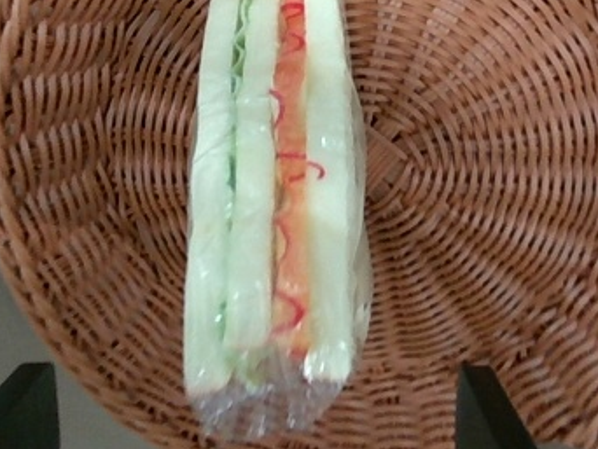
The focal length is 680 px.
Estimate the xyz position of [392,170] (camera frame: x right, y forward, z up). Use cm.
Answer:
(4.0, 28.7, 2.3)

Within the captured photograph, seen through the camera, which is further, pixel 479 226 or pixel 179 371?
pixel 179 371

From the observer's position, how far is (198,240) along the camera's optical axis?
0.204 m

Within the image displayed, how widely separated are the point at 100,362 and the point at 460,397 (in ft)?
0.626

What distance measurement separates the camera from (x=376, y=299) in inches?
12.18

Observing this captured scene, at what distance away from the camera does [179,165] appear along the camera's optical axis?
0.963 feet

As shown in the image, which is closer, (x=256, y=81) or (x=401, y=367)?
(x=256, y=81)

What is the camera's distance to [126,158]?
297 millimetres

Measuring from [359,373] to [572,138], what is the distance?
0.472 ft

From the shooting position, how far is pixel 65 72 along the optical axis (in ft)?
0.870

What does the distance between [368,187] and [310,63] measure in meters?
0.087

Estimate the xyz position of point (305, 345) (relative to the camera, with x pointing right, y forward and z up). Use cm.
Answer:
(0.2, 19.1, -3.3)

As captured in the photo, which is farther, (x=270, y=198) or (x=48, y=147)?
(x=48, y=147)

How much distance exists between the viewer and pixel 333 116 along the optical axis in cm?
20.9

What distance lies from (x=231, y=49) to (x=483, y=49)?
103 mm

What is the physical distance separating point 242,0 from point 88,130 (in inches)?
3.78

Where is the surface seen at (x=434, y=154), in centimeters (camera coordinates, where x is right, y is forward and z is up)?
(5.7, 28.1, 2.9)

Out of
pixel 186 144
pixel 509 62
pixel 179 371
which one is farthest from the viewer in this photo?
pixel 179 371

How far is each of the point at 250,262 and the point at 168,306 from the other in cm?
13.2

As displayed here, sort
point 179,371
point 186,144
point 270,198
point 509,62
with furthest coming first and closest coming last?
point 179,371 > point 186,144 > point 509,62 > point 270,198

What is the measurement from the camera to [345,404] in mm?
323

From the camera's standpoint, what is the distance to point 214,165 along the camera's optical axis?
0.685 feet

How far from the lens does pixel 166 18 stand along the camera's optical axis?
0.891ft
